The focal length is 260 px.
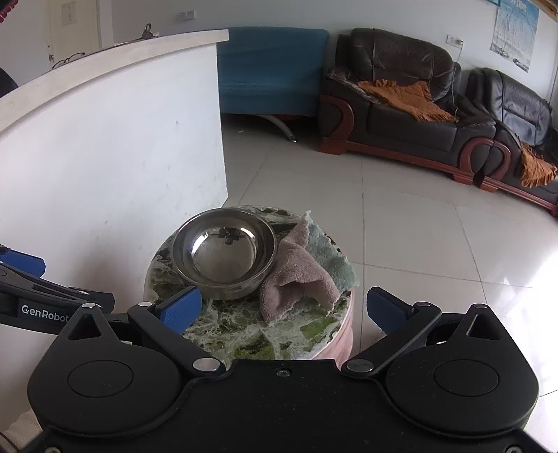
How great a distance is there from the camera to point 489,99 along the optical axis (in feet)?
4.94

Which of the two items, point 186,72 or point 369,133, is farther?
point 369,133

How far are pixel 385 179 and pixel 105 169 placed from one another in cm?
145.7

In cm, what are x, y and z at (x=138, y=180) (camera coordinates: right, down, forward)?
(-38.3, -12.4, 61.0)

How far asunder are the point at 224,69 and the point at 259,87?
1.679 feet

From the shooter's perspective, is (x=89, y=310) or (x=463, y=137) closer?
(x=89, y=310)

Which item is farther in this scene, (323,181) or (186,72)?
(323,181)

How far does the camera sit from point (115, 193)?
1.738 ft

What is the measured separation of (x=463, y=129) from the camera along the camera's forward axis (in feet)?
4.28

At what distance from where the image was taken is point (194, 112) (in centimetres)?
80.4

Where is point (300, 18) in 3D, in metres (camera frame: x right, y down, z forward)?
(0.154, -1.814, 1.724)

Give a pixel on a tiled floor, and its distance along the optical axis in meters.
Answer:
(418, 244), 1.113 meters

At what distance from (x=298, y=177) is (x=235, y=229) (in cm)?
118.2

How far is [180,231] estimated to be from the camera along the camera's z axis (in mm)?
317

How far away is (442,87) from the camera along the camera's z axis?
5.286ft

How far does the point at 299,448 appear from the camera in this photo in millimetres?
34

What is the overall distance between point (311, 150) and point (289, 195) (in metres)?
0.55

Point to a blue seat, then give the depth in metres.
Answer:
(268, 73), 1.837 metres

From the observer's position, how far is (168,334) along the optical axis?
0.232 ft
